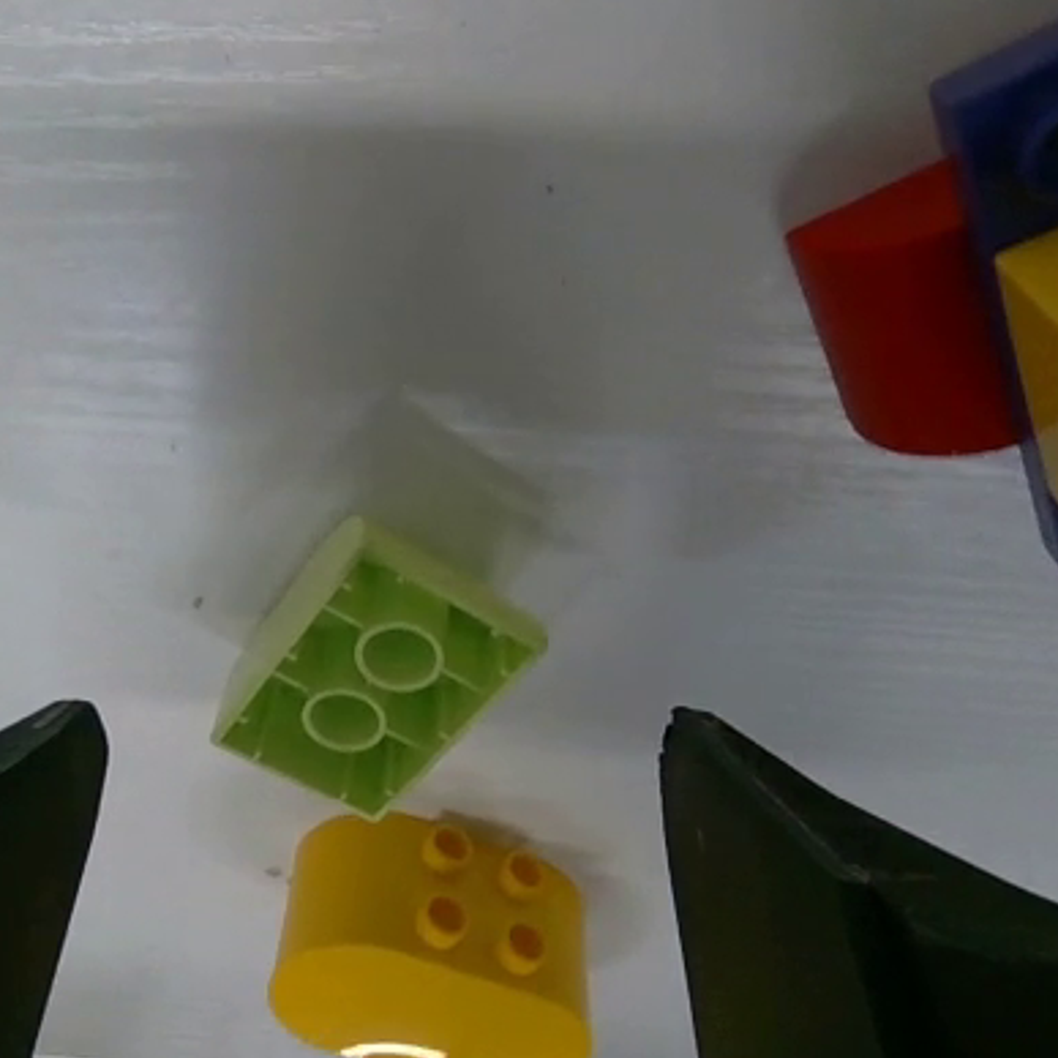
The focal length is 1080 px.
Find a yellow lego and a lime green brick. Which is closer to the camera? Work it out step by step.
Yellow lego: pixel (434, 963), depth ≈ 18.8 cm
Lime green brick: pixel (385, 650), depth ≈ 16.0 cm
Compare the depths: 16.0 < 18.8
Closer to the camera: lime green brick
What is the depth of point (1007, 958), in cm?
6.3
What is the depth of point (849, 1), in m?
0.12
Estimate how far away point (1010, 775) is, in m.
0.19
